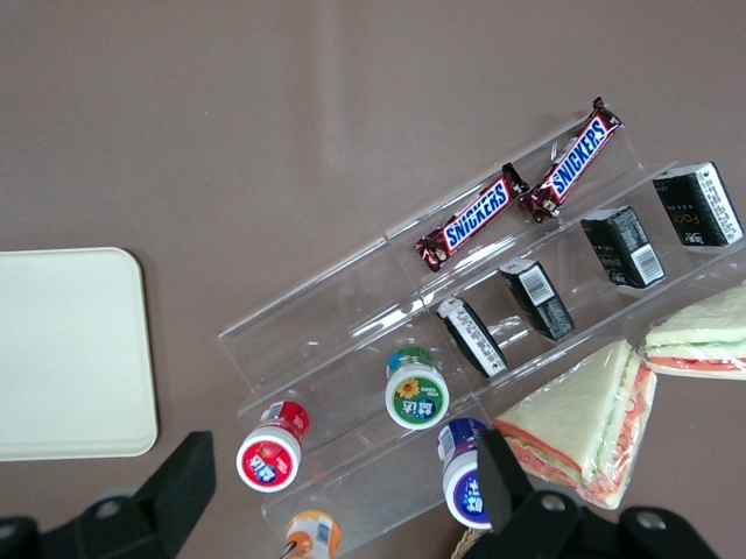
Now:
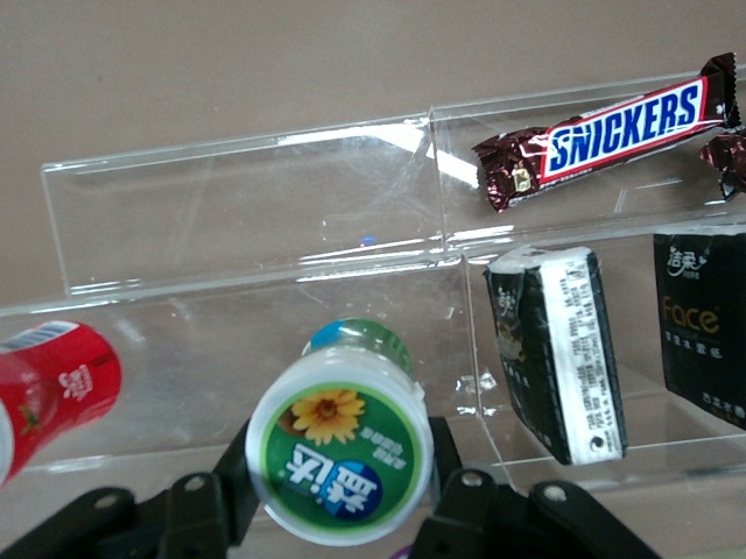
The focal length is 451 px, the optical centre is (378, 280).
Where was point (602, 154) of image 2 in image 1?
[471, 229]
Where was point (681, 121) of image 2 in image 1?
[500, 201]
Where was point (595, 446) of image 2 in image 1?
[495, 367]
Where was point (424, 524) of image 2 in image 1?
on the gripper
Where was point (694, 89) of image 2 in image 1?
[499, 184]
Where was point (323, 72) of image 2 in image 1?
[325, 234]
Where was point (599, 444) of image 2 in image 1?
[496, 366]
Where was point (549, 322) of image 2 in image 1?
[459, 332]
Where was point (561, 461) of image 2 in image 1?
[486, 377]
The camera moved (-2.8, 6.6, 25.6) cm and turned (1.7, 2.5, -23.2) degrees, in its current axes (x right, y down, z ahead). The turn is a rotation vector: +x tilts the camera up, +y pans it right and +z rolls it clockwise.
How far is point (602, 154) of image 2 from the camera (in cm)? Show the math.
Same point in image 1: (471, 229)
Lens distortion: small
Without the rotation = (471, 229) rotated by (-1.7, -2.5, 23.2) degrees = (461, 279)
Parallax in x = 461 − 602 = -141 px
Pixels from centre = 461 − 378 = 83 px
Depth = (focal length × move right − pixels from centre × move ahead) ÷ parallax = (451 × (-2.8) − 83 × 25.6) ÷ (-141) = (-1262.8 − 2124.8) ÷ (-141) = -3387.6 ÷ (-141) = 24.0 cm
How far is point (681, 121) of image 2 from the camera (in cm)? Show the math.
Same point in image 1: (500, 201)
Lens distortion: small
Without the rotation = (500, 201) rotated by (-1.7, -2.5, 23.2) degrees = (497, 265)
Parallax in x = 497 − 681 = -184 px
Pixels from centre = 497 − 378 = 119 px
Depth = (focal length × move right − pixels from centre × move ahead) ÷ parallax = (451 × (-2.8) − 119 × 25.6) ÷ (-184) = (-1262.8 − 3046.4) ÷ (-184) = -4309.2 ÷ (-184) = 23.4 cm
